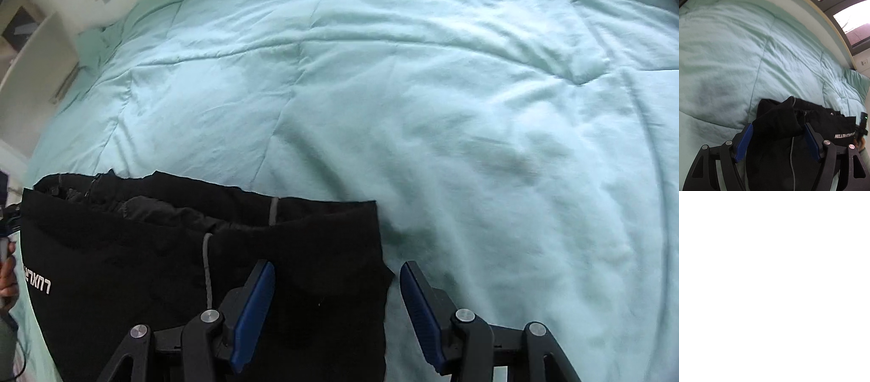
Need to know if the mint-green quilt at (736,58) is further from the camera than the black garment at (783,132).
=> yes
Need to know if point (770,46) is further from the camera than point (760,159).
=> yes
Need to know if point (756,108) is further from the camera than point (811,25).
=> no
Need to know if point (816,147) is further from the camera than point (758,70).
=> no
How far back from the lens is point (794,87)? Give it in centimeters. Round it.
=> Close to 28 centimetres.
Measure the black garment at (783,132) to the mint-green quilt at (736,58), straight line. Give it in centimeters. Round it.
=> Estimated: 19 centimetres.
